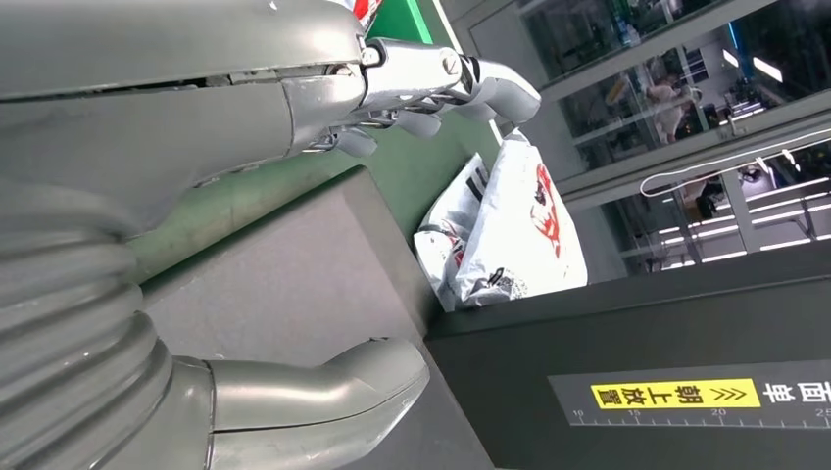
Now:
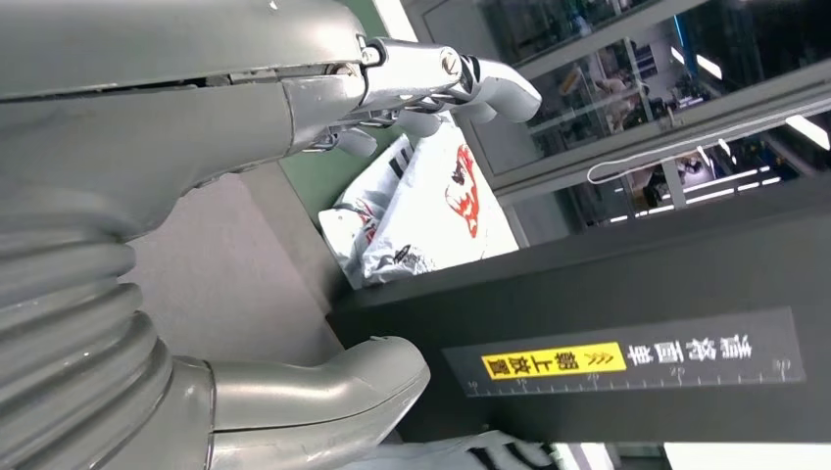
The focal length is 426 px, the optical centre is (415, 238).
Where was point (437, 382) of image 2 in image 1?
[541, 410]
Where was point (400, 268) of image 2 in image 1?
[496, 292]
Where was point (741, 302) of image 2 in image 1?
out of view
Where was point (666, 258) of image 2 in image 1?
[820, 292]
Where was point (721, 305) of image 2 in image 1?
out of view
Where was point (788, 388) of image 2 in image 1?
out of view
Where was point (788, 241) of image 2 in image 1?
out of view
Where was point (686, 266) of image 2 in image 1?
out of view
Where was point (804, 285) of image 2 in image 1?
out of view
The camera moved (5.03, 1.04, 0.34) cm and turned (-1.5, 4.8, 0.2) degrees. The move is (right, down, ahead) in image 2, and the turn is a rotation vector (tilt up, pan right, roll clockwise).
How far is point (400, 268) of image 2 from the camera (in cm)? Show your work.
Same point in image 1: (496, 292)
Lens distortion: small
Corrected for the turn = (496, 292) rotated by (1.5, -4.8, -0.2) degrees = (459, 280)
Parallax in x = 459 - 400 = 59 px
Pixels from centre = 459 - 415 = 44 px
Depth = (focal length * move right - pixels from centre * move ahead) / parallax = (426 * 5.03 - 44 * 0.34) / 59 = (2142.78 - 14.96) / 59 = 2127.82 / 59 = 36.1 cm
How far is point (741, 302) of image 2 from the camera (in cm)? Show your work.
Same point in image 1: out of view, so can't triangulate
Estimated depth ≈ 21.5 cm
